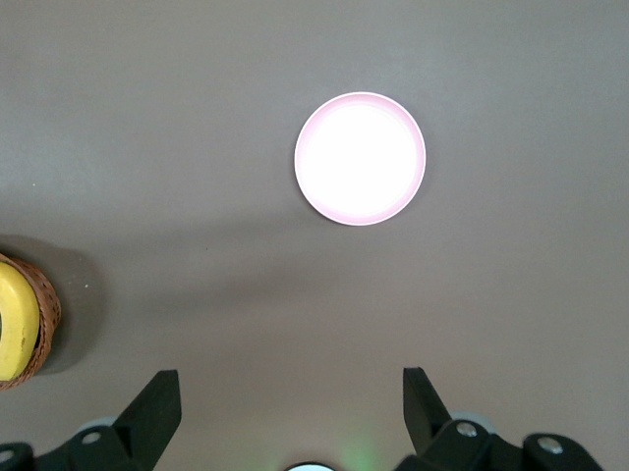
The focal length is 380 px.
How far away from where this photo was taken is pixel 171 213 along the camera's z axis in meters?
0.61

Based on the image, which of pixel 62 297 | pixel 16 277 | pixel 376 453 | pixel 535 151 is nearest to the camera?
pixel 16 277

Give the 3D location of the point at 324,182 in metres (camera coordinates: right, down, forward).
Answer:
(0.012, -0.086, 0.591)

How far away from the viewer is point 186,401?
679mm

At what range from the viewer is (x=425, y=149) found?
57.2cm

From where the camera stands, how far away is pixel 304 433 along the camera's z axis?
0.69m

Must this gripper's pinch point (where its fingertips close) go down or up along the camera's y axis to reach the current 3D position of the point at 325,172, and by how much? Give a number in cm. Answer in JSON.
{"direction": "up", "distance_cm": 16.0}

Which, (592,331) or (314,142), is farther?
(592,331)

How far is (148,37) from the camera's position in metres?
0.56

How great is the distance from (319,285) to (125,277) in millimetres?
324

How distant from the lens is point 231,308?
0.64m

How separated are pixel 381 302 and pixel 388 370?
129 mm

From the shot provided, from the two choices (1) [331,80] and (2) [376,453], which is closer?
(1) [331,80]

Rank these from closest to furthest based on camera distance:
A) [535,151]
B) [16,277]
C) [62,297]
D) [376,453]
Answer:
[16,277] → [535,151] → [62,297] → [376,453]

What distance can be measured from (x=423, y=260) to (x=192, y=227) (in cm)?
38.1

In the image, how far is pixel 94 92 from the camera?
1.869ft

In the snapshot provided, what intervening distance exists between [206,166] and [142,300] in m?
0.25

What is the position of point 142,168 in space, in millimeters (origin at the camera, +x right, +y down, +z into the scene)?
(-273, -108, 593)

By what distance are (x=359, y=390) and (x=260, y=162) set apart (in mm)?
431

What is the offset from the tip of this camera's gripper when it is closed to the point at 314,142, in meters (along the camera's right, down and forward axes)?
(0.006, -0.203, 0.413)

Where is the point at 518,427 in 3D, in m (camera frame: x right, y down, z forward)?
(0.372, 0.352, 0.696)

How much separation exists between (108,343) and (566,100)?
0.85m

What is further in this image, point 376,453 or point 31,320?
point 376,453

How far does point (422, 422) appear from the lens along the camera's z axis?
0.397 feet

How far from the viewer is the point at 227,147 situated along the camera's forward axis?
1.929 feet

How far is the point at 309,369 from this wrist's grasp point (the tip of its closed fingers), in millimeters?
533

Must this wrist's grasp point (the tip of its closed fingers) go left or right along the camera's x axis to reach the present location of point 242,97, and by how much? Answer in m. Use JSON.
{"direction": "left", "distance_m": 0.102}
